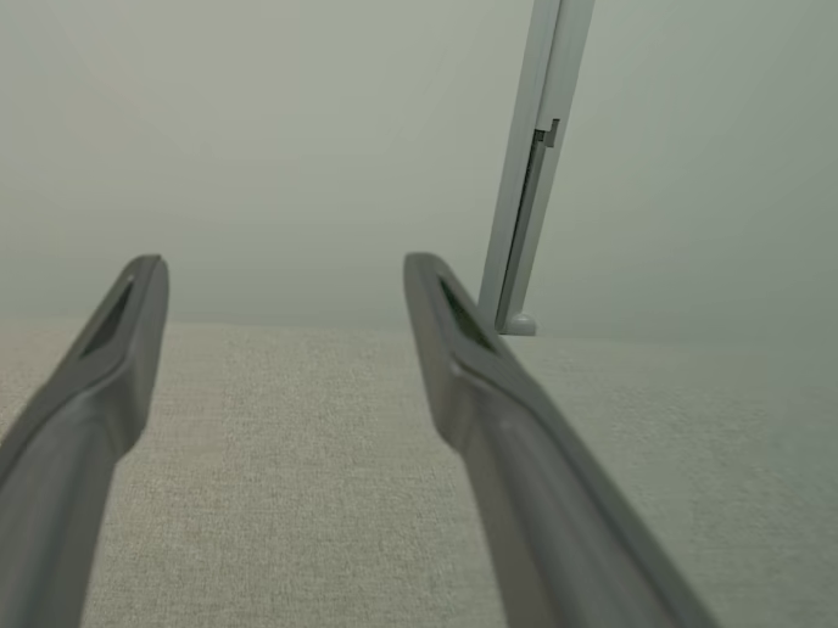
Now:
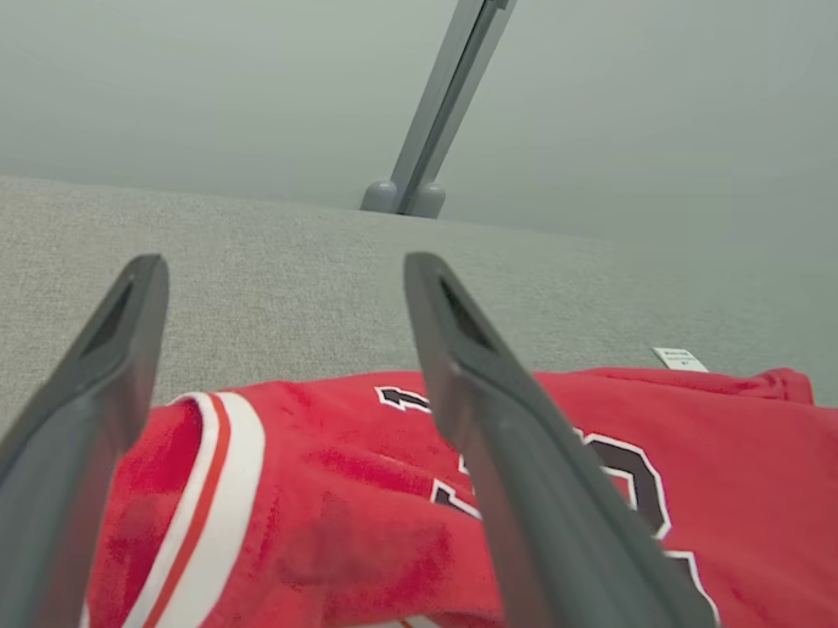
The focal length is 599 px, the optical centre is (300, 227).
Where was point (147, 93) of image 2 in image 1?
[246, 252]
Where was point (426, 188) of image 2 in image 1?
[515, 318]
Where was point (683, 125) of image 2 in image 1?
[772, 230]
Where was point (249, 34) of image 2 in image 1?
[326, 194]
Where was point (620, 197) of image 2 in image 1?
[725, 311]
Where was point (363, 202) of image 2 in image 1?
hidden
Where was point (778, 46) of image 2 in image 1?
out of view
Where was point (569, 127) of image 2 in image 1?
[648, 244]
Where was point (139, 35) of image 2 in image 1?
[236, 206]
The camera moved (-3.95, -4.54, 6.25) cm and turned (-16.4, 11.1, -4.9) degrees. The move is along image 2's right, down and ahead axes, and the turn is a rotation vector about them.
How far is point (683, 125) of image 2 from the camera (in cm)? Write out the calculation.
Same point in image 1: (772, 230)
Lens distortion: too large to triangulate
Depth by eye ~ 76.2 cm
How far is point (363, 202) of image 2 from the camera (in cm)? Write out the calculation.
Same point in image 1: hidden, so can't triangulate
Depth by eye ~ 76.4 cm
